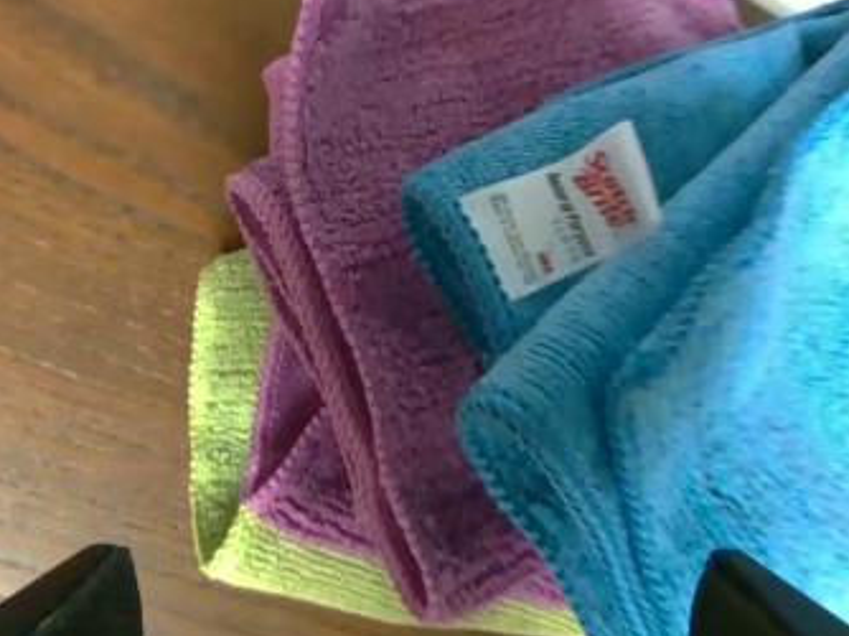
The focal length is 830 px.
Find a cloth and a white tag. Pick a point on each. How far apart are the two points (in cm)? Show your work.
Cloth: pixel (748, 395), depth ≈ 16.2 cm
White tag: pixel (568, 214), depth ≈ 15.9 cm
Difference in the image plane ≈ 5.0 cm
Depth difference = 16.2 - 15.9 = 0.3 cm
Straight-line distance = sqrt(difference in the image plane^2 + depth difference^2) = sqrt(5.0^2 + 0.3^2) = 5.0 cm
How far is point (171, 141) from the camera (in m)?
0.246
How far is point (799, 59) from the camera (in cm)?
19.4
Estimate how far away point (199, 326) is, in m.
0.224
